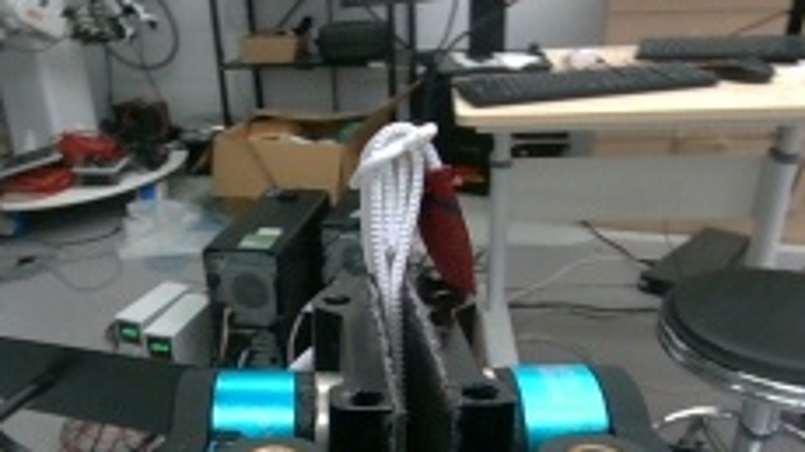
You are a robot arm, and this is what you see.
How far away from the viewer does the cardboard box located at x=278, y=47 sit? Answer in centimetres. 290.1 cm
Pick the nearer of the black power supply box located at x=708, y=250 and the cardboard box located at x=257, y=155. the black power supply box
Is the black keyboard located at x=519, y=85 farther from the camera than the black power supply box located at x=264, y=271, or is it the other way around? the black power supply box
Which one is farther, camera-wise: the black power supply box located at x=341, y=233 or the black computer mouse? the black power supply box
